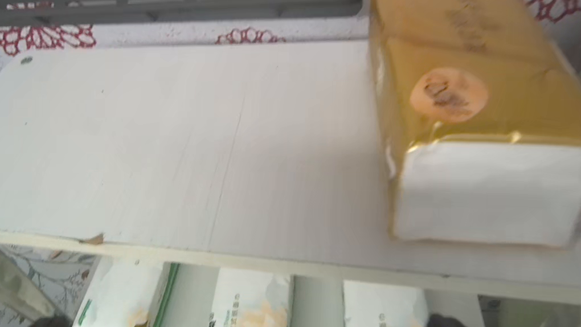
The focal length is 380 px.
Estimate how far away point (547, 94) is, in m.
0.160
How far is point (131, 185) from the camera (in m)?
0.264
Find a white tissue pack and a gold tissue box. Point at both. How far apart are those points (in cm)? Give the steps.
White tissue pack: at (252, 298), depth ≈ 42.5 cm
Gold tissue box: at (503, 148), depth ≈ 15.4 cm
Offset in the image plane ≈ 19.6 cm
Depth offset = 42.5 − 15.4 = 27.1 cm
Total distance = √(offset in the image plane² + depth offset²) = √(19.6² + 27.1²) = 33.4 cm
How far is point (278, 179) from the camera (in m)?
0.249
